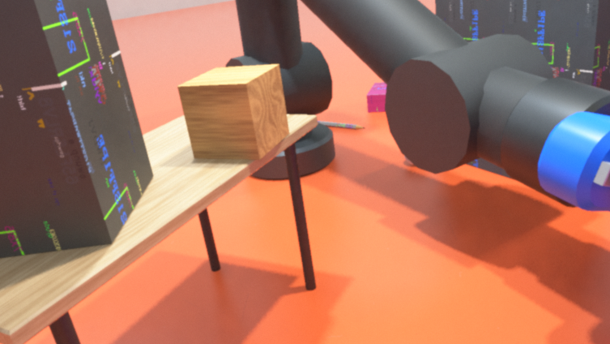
the block at (235, 112) distance from lens	11.4 in.
distance the surface at (126, 248) to the block at (235, 112)	4.0 in.
the surface at (286, 264)/the surface at (467, 70) closer to camera	The surface at (467, 70).
